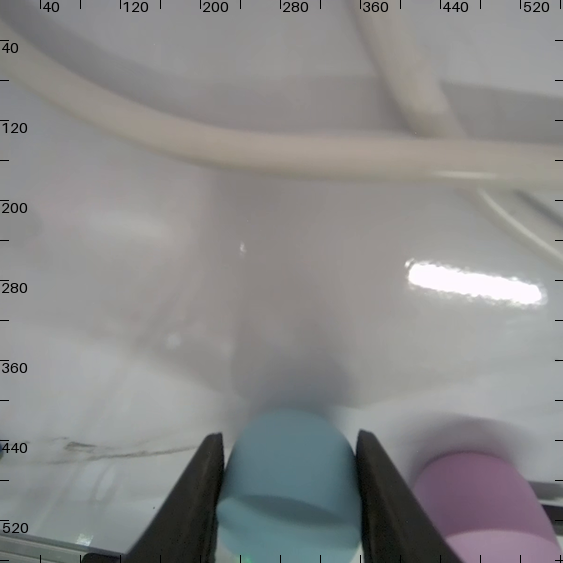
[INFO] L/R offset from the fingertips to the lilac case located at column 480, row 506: 0.06 m to the right
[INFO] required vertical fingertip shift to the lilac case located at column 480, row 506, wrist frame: 0.01 m down
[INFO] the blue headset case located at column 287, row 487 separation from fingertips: 0.02 m
